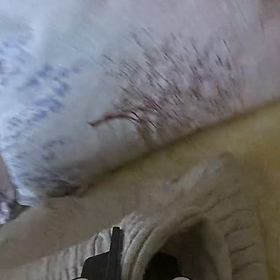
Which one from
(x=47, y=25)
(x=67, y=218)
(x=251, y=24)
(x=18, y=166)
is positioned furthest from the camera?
(x=18, y=166)

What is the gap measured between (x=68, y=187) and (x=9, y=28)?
0.18 metres

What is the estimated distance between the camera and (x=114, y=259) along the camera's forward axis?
0.09 meters

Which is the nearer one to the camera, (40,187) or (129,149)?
(129,149)

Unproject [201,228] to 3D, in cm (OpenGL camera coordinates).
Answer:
(3.0, -4.2, -11.7)

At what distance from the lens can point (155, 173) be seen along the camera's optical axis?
0.755 ft

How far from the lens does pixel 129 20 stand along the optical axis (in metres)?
0.19

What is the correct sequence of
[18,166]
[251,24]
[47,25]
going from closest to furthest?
[251,24]
[47,25]
[18,166]

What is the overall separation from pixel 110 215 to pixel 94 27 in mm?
161

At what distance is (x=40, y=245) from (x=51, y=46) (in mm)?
196

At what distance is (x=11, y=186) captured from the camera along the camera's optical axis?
1.009 ft

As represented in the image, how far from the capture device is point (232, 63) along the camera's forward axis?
0.617 ft

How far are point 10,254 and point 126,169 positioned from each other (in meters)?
0.17

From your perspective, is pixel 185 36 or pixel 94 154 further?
pixel 94 154

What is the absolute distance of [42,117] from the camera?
234 mm

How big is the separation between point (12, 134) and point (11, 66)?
73 mm

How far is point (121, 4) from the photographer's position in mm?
187

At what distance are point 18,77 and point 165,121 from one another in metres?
0.15

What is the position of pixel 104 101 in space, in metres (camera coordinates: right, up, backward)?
(-0.030, 0.033, -0.215)

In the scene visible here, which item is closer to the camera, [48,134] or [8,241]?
[48,134]

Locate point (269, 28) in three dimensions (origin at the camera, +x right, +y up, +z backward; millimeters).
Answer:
(104, 93, -175)

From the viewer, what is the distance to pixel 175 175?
216mm

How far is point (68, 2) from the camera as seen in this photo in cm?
19.6
